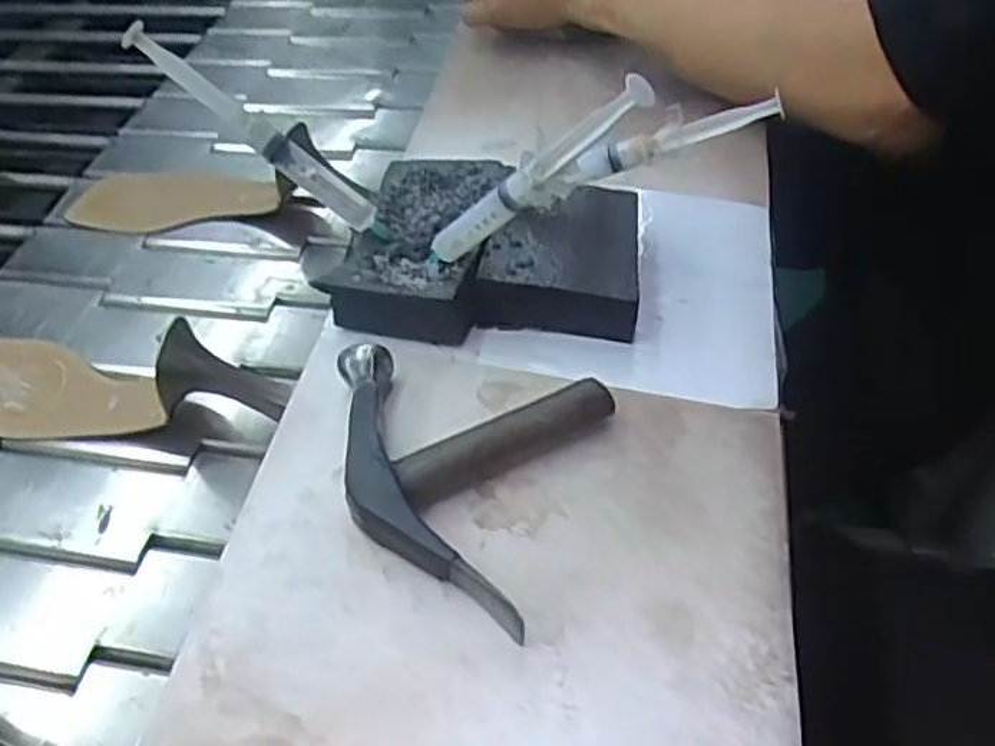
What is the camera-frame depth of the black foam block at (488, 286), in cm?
49.5
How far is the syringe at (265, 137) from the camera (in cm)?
46.6
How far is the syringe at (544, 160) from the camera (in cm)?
41.4
